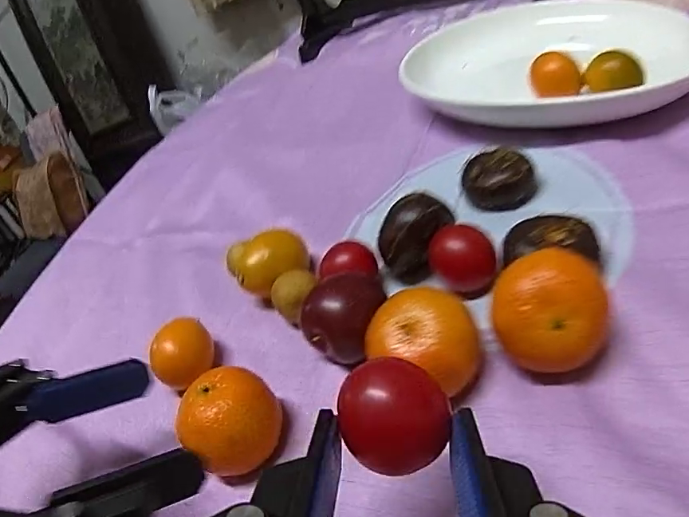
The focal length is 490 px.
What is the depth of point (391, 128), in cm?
37.2
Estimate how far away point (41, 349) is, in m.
0.330
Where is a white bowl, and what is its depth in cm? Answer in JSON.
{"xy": [472, 69], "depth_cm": 39.7}
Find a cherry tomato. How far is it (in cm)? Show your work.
Location: (348, 256)
Endpoints: (321, 260), (376, 258)
Apparent size = sqrt((376 - 321)**2 + (260 - 258)**2) = 55 px
Physical size ~ 2.7 cm
Distance = focal length * physical size / apparent size = 490 * 2.7 / 55 = 24.1 cm
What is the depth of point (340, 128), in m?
0.404
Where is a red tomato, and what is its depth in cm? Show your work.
Location: (392, 411)
Endpoints: (359, 366), (426, 465)
Apparent size = sqrt((426 - 359)**2 + (465 - 366)**2) = 120 px
Physical size ~ 3.0 cm
Distance = focal length * physical size / apparent size = 490 * 3.0 / 120 = 12.2 cm
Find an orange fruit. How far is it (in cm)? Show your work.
Location: (427, 328)
Endpoints: (377, 310), (481, 360)
Apparent size = sqrt((481 - 377)**2 + (360 - 310)**2) = 115 px
Physical size ~ 4.3 cm
Distance = focal length * physical size / apparent size = 490 * 4.3 / 115 = 18.3 cm
